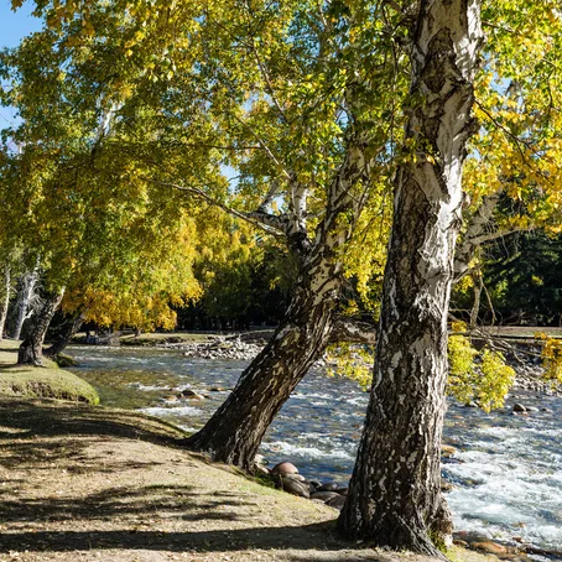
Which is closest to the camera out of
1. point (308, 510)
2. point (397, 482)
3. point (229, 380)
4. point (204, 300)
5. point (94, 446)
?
point (397, 482)

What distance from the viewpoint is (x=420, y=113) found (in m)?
5.83

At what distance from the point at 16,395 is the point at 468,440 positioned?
11.6m

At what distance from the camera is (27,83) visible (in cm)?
1270

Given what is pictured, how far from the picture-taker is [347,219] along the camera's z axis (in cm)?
878

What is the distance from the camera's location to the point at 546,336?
8317mm

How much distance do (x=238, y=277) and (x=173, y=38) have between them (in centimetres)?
5618

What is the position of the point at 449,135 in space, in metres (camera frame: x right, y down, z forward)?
(1.59, -1.37, 5.83)

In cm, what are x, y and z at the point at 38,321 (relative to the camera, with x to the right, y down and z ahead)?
(-803, 133, 2111)

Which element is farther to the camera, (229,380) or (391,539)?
(229,380)

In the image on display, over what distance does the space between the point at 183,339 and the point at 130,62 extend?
4569 cm

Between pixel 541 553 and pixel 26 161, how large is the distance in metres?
11.0

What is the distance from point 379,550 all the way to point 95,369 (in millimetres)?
26030

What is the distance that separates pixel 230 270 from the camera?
6181cm

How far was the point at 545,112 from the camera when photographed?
7.77 m

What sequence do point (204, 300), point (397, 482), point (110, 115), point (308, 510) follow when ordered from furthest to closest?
1. point (204, 300)
2. point (110, 115)
3. point (308, 510)
4. point (397, 482)

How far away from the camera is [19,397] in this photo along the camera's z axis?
14.5 m

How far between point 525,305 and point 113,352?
28419 mm

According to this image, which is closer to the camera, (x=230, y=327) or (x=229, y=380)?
(x=229, y=380)

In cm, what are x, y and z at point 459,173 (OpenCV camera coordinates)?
(172, -103, 598)

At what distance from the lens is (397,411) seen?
19.0ft

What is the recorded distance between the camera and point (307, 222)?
1219cm

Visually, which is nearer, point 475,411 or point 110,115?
point 110,115
